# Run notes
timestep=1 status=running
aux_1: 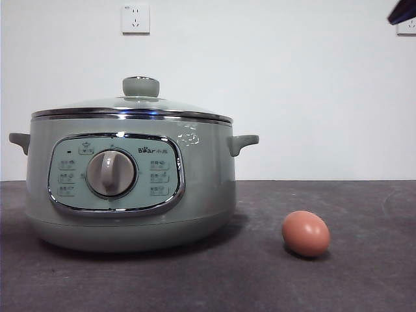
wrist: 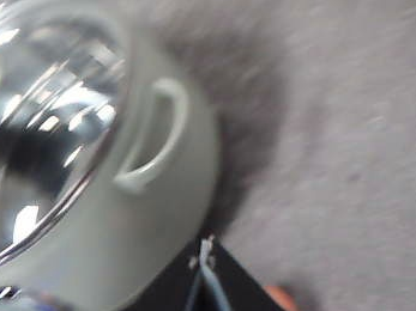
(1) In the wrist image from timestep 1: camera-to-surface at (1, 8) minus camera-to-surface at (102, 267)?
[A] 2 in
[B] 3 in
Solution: B
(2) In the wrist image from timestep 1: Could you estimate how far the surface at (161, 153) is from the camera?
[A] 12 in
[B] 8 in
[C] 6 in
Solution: A
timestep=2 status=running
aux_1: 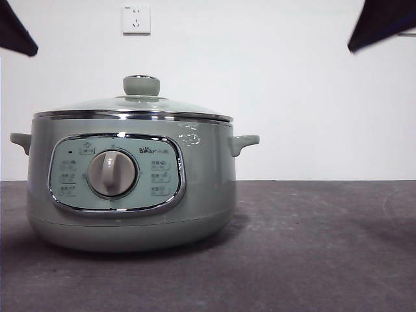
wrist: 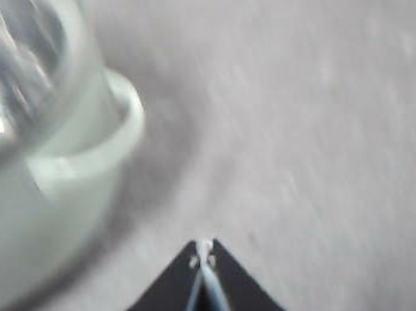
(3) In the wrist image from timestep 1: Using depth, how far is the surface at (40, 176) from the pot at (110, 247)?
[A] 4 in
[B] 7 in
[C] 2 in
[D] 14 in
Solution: B
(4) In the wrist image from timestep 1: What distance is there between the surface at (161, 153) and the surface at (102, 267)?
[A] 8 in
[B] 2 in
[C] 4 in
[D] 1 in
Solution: C
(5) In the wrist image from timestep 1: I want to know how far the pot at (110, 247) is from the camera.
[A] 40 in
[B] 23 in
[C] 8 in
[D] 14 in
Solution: D
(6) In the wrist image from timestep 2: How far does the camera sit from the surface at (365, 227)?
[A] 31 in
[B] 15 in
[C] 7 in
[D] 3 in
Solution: B
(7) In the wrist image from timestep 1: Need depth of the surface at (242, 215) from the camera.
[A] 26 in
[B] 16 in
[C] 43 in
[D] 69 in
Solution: B
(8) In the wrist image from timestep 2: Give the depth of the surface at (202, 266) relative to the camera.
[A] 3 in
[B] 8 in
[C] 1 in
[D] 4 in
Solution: D
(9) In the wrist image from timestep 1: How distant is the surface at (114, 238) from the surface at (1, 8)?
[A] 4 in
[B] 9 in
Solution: B
